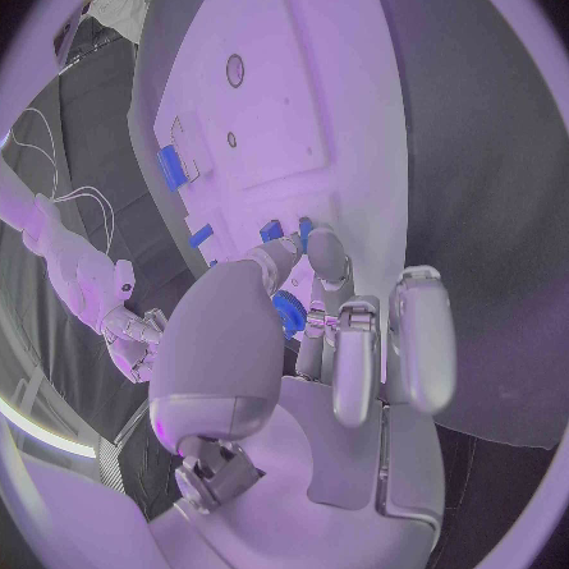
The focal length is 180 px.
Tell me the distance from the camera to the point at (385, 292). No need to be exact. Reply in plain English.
Close to 13 centimetres.

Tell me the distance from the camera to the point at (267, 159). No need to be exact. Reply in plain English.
Close to 13 centimetres.

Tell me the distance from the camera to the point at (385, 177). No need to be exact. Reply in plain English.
Close to 8 centimetres.

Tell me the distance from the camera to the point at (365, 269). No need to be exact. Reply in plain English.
Close to 13 centimetres.

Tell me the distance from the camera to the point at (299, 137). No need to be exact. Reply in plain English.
Close to 10 centimetres.

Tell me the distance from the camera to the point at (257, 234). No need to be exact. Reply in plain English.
Close to 19 centimetres.

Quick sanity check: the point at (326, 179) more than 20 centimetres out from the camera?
nope

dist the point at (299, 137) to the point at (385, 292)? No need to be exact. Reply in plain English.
I get 11 centimetres.

